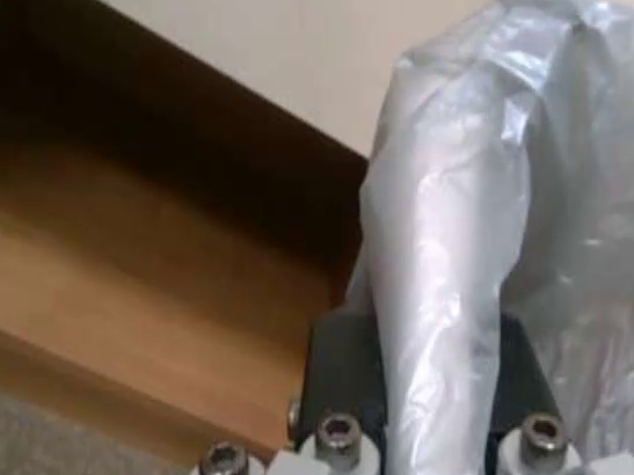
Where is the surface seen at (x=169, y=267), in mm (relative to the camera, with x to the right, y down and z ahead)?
(-126, 20, 499)

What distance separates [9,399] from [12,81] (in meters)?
0.242

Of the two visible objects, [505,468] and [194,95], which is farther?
[194,95]

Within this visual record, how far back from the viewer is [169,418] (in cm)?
42.4

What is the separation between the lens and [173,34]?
296mm

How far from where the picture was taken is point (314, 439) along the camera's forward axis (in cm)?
9.6

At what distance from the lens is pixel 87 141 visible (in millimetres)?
551

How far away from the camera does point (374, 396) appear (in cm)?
10.5

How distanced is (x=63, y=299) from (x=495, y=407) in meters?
0.401

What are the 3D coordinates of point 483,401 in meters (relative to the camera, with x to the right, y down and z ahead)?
(0.031, 0.023, 0.100)

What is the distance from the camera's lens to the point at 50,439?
0.432 meters

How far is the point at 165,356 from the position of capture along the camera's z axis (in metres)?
0.441

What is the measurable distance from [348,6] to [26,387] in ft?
1.065

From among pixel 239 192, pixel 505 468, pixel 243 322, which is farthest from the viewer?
pixel 239 192

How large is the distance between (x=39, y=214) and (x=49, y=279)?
0.055 m

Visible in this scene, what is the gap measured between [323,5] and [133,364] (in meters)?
0.254

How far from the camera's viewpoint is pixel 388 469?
97mm

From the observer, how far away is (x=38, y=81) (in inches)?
22.66

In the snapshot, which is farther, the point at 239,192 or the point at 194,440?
the point at 239,192

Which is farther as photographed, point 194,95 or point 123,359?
point 194,95

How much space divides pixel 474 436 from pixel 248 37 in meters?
0.229

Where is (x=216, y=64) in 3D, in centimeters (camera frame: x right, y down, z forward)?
(-5.1, -6.6, 30.0)

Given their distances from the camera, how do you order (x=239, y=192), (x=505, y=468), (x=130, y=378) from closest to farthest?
(x=505, y=468)
(x=130, y=378)
(x=239, y=192)
